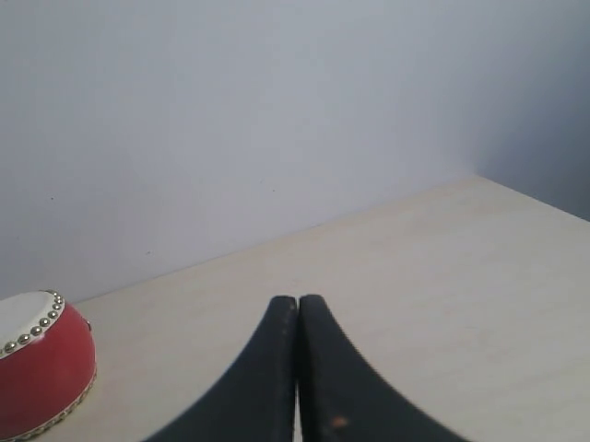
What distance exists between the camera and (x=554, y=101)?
2.361ft

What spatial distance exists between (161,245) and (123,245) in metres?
0.054

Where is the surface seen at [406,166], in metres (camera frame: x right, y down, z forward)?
(0.176, -0.059, 0.713)

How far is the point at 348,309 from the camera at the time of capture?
1.637ft

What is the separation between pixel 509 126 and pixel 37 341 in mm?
694

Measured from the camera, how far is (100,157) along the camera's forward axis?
61.0cm

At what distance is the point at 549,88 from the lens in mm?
709

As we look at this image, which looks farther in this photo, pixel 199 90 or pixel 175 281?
pixel 175 281

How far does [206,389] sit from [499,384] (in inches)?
10.23

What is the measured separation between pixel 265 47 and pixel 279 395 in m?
0.575

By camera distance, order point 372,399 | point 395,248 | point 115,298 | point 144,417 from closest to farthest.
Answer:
point 372,399, point 144,417, point 395,248, point 115,298

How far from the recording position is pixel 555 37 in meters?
0.675

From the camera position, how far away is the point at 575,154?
769 mm

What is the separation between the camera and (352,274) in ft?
1.845

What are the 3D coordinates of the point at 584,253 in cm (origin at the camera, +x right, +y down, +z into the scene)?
(31.3, 5.4, 49.4)

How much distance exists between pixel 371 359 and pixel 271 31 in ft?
1.365

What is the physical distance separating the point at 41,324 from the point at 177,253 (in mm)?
269

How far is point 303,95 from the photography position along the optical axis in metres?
0.633

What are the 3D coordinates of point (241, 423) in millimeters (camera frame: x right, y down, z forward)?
(-7, 31, 64)

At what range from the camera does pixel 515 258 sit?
0.516 meters

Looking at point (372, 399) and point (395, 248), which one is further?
point (395, 248)

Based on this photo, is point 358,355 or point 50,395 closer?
point 358,355

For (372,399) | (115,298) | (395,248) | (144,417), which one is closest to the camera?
(372,399)
